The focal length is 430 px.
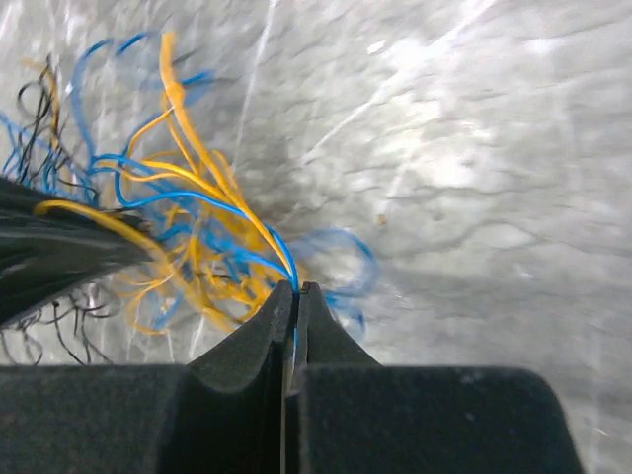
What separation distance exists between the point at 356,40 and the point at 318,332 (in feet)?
0.345

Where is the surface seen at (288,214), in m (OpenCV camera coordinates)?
(-0.011, -0.009, 0.180)

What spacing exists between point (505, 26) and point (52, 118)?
10.62 inches

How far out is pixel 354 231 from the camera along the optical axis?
0.165m

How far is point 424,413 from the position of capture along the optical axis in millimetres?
31

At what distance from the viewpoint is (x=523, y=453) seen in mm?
29

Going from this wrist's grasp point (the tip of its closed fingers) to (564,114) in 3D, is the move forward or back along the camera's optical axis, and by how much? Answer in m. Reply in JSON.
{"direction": "back", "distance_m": 0.030}

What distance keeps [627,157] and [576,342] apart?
0.056 m

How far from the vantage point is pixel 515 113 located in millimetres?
126

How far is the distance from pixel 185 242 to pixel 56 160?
0.133 m

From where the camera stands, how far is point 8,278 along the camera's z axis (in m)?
0.167

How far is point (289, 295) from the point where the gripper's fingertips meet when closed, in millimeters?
24

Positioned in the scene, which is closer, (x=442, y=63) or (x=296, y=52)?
(x=442, y=63)

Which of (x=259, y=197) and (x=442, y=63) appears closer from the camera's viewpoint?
(x=442, y=63)

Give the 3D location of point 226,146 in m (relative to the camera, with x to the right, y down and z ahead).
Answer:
(-0.040, -0.041, 0.193)

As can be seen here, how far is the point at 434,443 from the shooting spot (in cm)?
2.9

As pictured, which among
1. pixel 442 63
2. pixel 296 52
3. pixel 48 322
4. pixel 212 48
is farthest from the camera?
pixel 48 322

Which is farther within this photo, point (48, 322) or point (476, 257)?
point (48, 322)

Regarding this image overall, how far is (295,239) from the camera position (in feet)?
0.594

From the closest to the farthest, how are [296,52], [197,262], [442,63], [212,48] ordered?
[442,63], [296,52], [212,48], [197,262]

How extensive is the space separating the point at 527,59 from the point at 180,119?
0.152 m

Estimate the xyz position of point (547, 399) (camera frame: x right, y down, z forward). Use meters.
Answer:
(0.017, 0.012, 0.032)

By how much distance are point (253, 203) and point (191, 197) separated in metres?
0.038

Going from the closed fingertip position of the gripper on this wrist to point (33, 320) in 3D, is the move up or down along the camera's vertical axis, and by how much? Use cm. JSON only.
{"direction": "down", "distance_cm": 5.2}

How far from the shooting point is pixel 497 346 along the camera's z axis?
0.143 metres

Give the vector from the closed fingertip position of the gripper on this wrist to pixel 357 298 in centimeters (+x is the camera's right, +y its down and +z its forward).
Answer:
(2.3, 0.6, 2.1)

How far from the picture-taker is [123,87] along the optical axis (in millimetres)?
226
